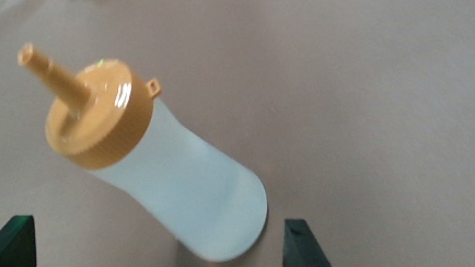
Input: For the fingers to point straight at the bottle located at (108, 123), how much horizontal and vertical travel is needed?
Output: Left: 2 centimetres / up: 3 centimetres.
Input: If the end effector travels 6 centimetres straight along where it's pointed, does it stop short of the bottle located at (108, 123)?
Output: Nope.
